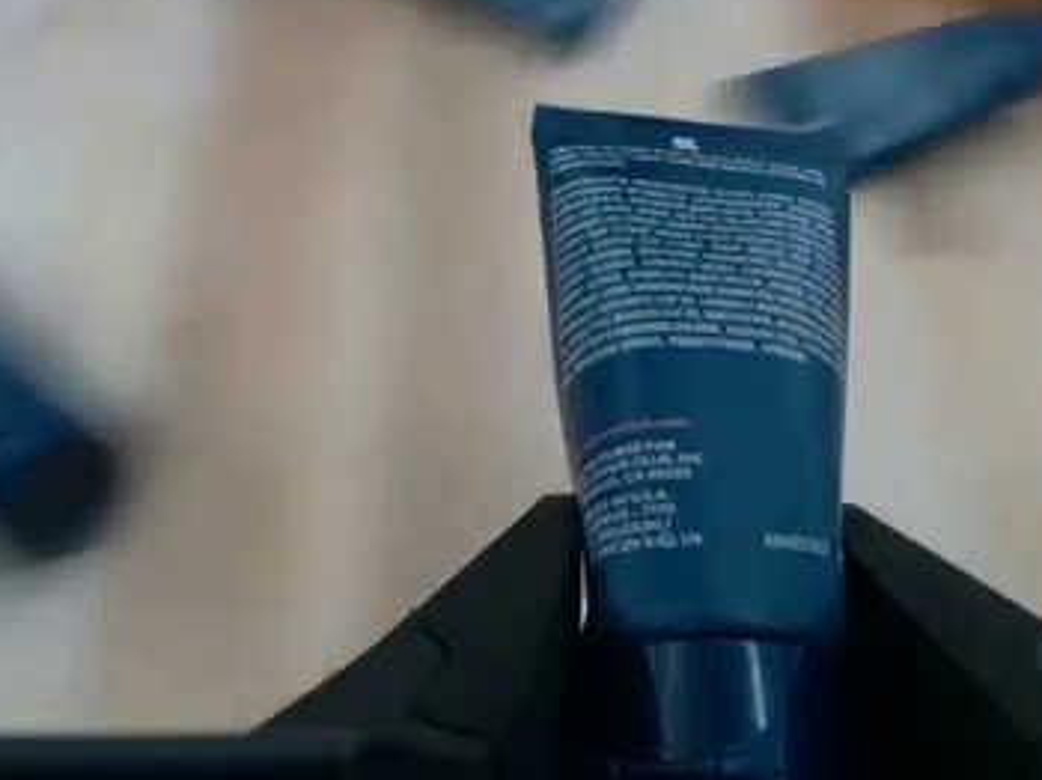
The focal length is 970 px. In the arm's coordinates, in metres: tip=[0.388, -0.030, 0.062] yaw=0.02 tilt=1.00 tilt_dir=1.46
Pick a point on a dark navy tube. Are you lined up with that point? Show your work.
Dark navy tube: pixel (689, 343)
Going straight down, the gripper lands at: (702, 541)
Gap right in the picture ~ -0.009 m
Gap up in the picture ~ 0.005 m
Picture right, in the arm's axes = (cos(yaw), sin(yaw)) = (cos(0.02), sin(0.02)) = (1.000, 0.020)
Picture up, in the arm's axes = (-sin(yaw), cos(yaw)) = (-0.020, 1.000)
Move = gap right * picture right + gap up * picture up = -0.009 * (1.000, 0.020) + 0.005 * (-0.020, 1.000) = (-0.009, 0.005) m
Target = tip + move = (0.388, -0.030) + (-0.009, 0.005) = (0.379, -0.025) m
Distance to move = sqrt((-0.009)**2 + 0.005**2) = 0.010 m
Lined up (within 0.02 m)? 0.010 < 0.02, so yes
